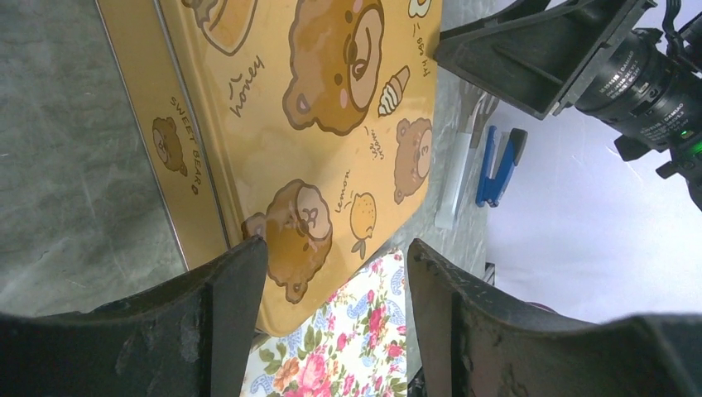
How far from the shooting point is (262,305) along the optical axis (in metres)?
0.161

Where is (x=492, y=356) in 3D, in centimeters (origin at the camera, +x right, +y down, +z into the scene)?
(2.4, 2.6, 6.0)

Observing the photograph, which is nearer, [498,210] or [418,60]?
[418,60]

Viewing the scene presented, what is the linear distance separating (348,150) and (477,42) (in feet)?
0.360

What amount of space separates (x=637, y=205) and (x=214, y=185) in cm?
69.4

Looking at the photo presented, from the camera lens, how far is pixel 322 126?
0.174 meters

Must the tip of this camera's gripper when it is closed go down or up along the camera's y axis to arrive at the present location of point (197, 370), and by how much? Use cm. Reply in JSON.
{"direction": "down", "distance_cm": 2.3}

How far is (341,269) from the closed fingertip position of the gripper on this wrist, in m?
0.066

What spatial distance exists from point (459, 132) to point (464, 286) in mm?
420

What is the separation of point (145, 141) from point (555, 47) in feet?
0.780

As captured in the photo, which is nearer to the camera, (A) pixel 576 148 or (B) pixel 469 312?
(B) pixel 469 312

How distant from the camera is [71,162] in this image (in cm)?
14.5

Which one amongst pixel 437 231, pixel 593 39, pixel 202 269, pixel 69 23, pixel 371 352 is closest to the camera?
pixel 202 269

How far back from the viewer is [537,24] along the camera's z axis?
214 mm

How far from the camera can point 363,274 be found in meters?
0.333

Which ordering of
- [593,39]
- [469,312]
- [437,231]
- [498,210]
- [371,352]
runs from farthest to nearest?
1. [498,210]
2. [437,231]
3. [371,352]
4. [593,39]
5. [469,312]

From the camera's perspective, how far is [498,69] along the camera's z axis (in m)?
0.228

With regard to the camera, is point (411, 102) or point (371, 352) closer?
point (411, 102)

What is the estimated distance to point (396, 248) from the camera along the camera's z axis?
0.353 m

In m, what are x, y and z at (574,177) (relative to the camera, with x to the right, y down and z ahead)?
(0.401, -0.042, 0.632)

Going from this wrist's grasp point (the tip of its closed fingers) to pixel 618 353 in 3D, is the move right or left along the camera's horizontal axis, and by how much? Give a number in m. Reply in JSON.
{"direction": "right", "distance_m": 0.034}

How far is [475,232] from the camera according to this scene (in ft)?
2.094

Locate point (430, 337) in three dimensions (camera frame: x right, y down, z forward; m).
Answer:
(0.024, 0.041, 0.105)

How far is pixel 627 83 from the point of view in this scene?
238 mm

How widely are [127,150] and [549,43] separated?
0.242 metres

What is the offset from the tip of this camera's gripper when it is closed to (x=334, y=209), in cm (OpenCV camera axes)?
(-0.3, -1.3, 4.6)

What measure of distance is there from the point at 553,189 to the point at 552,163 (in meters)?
0.049
